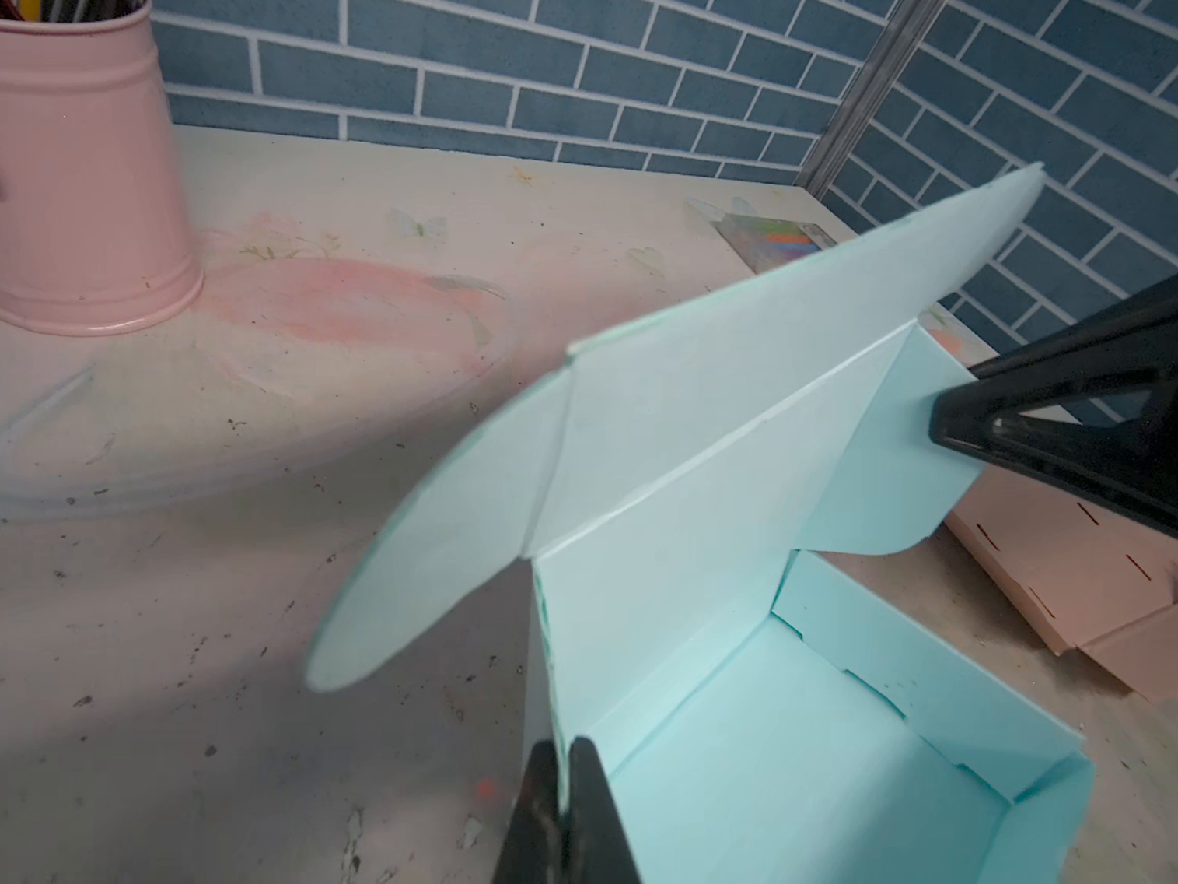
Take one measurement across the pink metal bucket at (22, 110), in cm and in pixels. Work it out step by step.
Physical size ≈ 12.0 cm
Edge pixels: (18, 22), (18, 324)
Size in pixels = 324 - 22 = 302 px
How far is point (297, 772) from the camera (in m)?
0.17
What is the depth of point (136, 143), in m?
0.21
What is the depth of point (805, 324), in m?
0.11
